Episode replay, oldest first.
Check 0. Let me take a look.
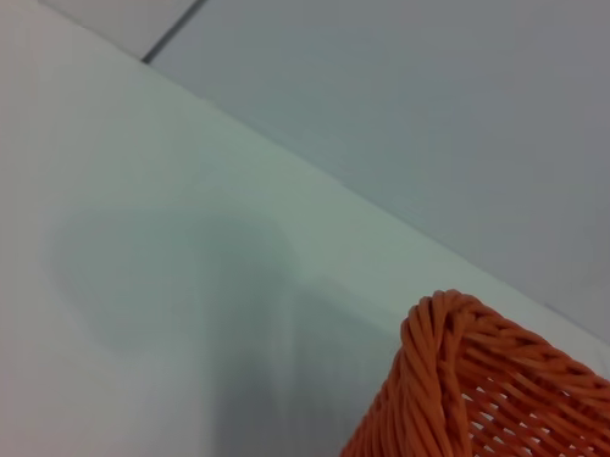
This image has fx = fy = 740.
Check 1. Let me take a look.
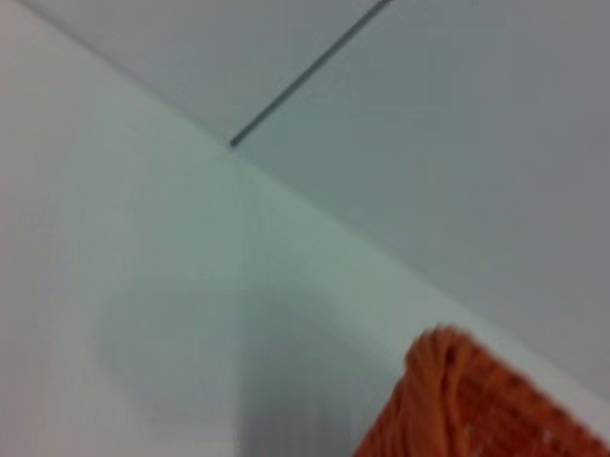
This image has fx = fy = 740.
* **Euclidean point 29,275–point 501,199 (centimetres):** 27.3
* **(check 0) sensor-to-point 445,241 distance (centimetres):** 54.6
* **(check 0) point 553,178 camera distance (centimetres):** 49.2
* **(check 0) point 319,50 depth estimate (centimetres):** 39.2
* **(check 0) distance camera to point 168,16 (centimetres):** 36.9
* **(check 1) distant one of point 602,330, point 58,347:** point 602,330
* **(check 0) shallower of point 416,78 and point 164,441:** point 164,441
